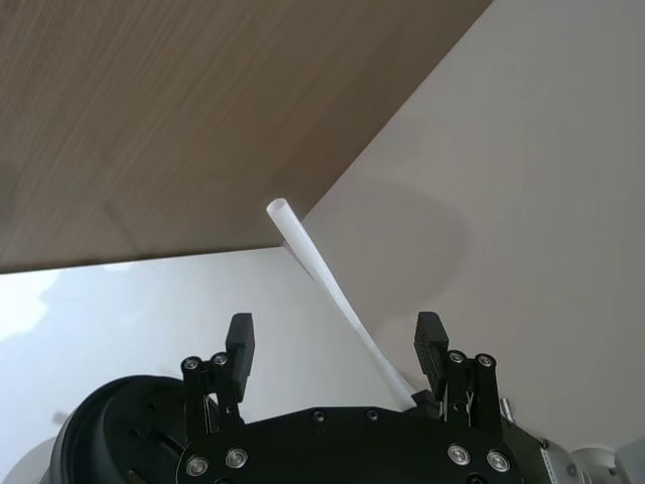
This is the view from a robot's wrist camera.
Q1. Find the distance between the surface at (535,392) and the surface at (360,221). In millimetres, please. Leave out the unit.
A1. 382

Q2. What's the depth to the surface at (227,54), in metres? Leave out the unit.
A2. 0.322

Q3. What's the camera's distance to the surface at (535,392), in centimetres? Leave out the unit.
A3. 59.2

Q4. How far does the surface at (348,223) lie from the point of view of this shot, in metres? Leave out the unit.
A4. 0.711

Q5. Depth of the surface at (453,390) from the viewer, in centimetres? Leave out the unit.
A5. 14.5

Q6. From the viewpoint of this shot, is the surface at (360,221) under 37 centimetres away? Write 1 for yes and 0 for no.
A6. 0

